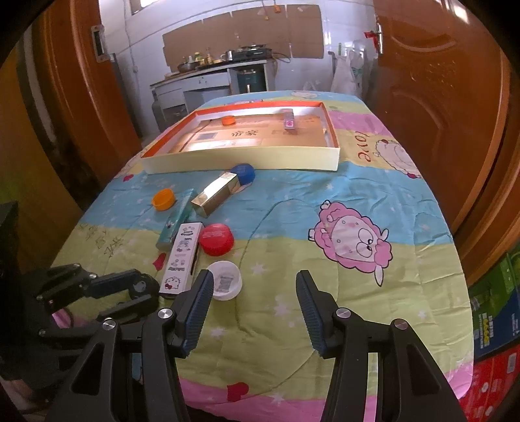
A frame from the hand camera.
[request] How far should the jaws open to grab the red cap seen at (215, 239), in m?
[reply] 0.029m or so.
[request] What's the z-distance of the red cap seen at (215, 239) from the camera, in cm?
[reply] It's roughly 17.1cm from the lens.
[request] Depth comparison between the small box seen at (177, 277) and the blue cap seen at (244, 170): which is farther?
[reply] the blue cap
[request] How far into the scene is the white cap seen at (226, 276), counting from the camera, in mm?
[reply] 149mm from the camera.
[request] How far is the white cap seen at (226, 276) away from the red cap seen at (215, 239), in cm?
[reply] Looks like 3.6cm.
